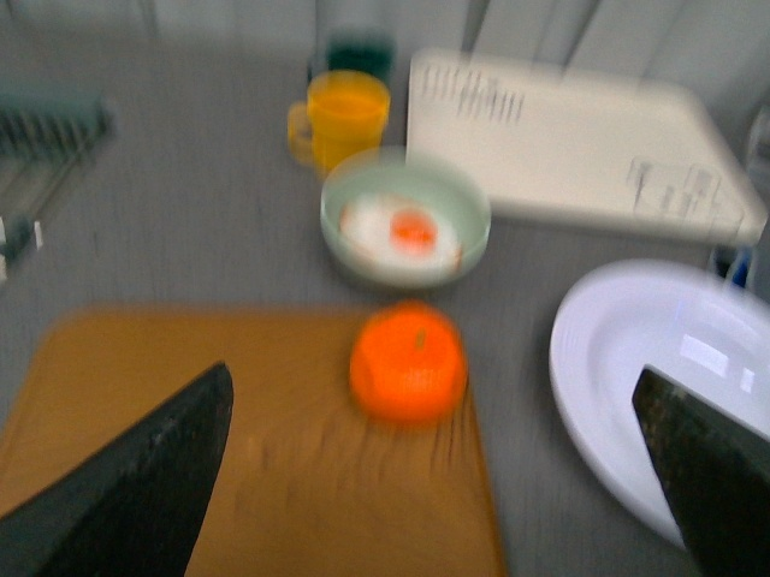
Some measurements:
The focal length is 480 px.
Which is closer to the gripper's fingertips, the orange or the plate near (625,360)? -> the orange
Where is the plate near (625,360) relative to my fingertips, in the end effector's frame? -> 7.1 inches to the right / 6.5 inches down / 8.8 inches forward
